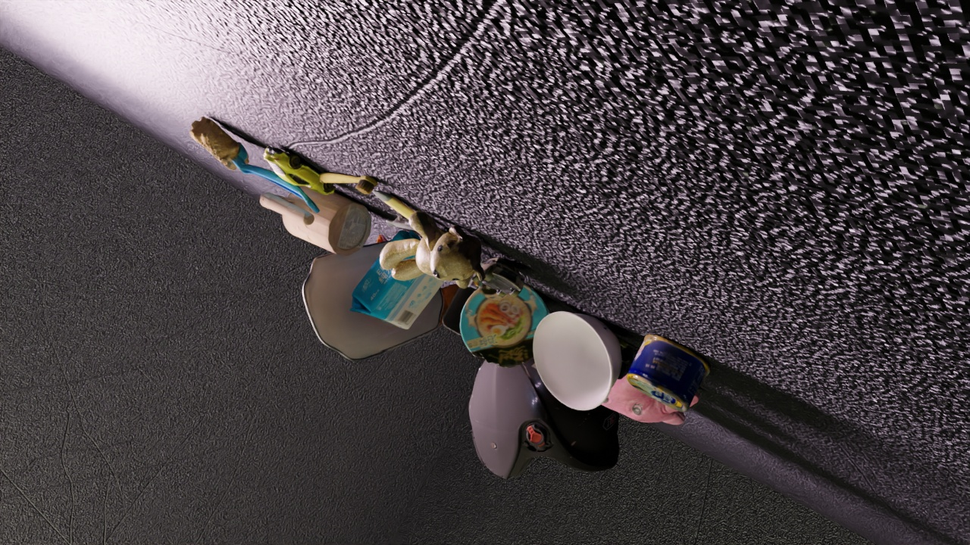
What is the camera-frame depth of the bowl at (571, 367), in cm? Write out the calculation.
Opposite edges: (576, 313), (576, 410)
Real size across the line of sight ≈ 11.4 cm
Size in the image = 410 - 313 = 97 px
Focal length ≈ 700 px
Depth = focal length × real size / size in the image = 700 × 11.4 / 97 = 82.3 cm
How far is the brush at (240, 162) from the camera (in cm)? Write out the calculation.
Opposite edges: (196, 120), (315, 213)
Real size across the line of sight ≈ 20.7 cm
Size in the image = √((315 - 196)² + (213 - 120)²) = 151 px
Depth = focal length × real size / size in the image = 700 × 20.7 / 151 = 96.0 cm
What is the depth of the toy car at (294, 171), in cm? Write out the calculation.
Opposite edges: (266, 148), (325, 194)
Real size across the line of sight ≈ 9.6 cm
Size in the image = √((325 - 266)² + (194 - 148)²) = 75 px
Depth = focal length × real size / size in the image = 700 × 9.6 / 75 = 89.6 cm
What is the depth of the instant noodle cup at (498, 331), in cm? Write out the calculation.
Opposite edges: (460, 313), (548, 313)
Real size across the line of sight ≈ 11.5 cm
Size in the image = 548 - 460 = 88 px
Depth = focal length × real size / size in the image = 700 × 11.5 / 88 = 91.5 cm
